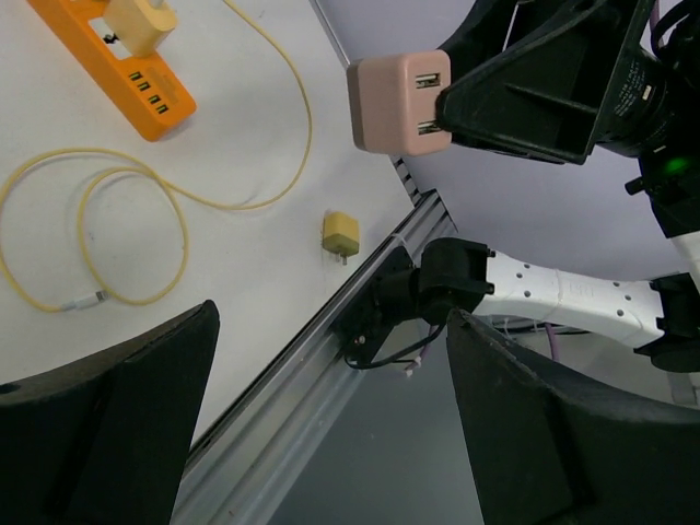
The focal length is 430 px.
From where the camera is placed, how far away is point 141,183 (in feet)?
1.20

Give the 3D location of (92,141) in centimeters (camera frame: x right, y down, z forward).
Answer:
(-20.7, -10.0, 34.2)

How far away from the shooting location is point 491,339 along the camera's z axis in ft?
0.36

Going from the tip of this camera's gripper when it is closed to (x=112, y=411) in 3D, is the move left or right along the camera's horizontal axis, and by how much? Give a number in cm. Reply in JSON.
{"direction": "left", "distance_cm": 4.1}

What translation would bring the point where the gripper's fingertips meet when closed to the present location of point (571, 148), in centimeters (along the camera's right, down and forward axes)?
(11.2, -7.3, 5.2)

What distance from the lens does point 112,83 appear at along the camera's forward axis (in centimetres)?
35.0

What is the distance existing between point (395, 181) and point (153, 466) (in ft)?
2.03

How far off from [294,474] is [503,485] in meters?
0.36

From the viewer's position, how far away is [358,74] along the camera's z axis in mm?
182

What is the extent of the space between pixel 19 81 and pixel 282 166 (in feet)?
0.82

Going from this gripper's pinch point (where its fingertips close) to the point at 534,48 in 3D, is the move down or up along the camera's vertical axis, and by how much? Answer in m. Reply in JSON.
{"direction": "up", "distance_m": 0.109}

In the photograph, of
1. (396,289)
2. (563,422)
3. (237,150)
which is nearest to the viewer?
(563,422)

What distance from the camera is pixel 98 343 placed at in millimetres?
311

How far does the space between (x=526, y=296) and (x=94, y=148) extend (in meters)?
0.43

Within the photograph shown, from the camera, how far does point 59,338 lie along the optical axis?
0.29m

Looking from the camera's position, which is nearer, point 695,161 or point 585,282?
point 695,161

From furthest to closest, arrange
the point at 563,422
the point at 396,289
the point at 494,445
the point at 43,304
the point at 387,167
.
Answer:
the point at 387,167
the point at 396,289
the point at 43,304
the point at 494,445
the point at 563,422

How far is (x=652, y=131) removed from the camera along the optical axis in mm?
257

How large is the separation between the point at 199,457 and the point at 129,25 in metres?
0.35

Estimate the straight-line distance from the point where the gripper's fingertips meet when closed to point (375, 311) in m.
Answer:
0.39

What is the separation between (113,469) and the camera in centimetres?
8.5

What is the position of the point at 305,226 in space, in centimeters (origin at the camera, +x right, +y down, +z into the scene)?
(-5.0, -4.5, 50.4)

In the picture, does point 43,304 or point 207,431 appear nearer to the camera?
point 43,304

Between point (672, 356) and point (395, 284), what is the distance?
300mm

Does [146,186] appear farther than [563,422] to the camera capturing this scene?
Yes

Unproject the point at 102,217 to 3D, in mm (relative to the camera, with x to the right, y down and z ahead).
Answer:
(-194, -38, 334)

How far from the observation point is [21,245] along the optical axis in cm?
29.0
